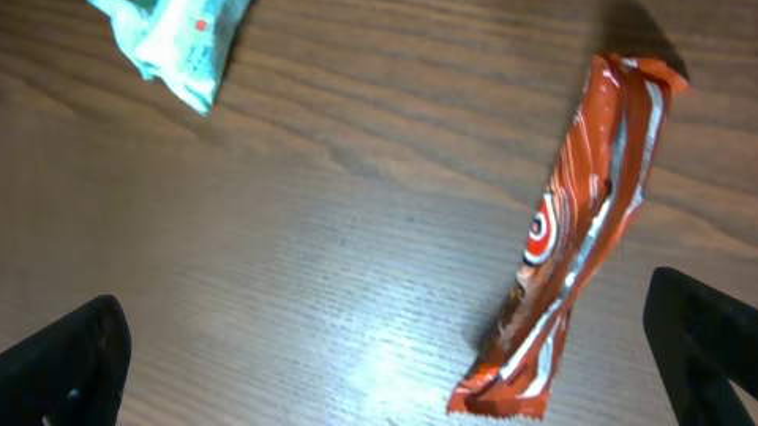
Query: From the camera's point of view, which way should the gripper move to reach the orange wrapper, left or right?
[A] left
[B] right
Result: B
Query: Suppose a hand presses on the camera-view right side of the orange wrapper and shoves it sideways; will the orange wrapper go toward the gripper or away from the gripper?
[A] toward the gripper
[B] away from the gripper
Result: A
